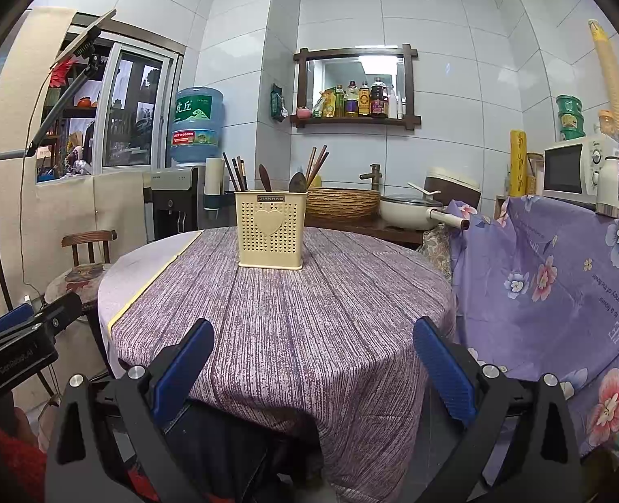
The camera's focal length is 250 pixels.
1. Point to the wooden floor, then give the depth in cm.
I'd need a view that shows the wooden floor, and this one doesn't.
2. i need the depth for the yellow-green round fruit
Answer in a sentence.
I can't answer that: there isn't a yellow-green round fruit in the photo.
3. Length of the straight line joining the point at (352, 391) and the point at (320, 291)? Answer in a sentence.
The vector from the point at (352, 391) to the point at (320, 291) has a length of 20.2 centimeters.
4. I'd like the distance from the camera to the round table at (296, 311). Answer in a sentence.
As far as I can tell, the round table at (296, 311) is 34.8 centimeters from the camera.
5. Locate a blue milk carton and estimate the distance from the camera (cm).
I don't see any blue milk carton in this image.
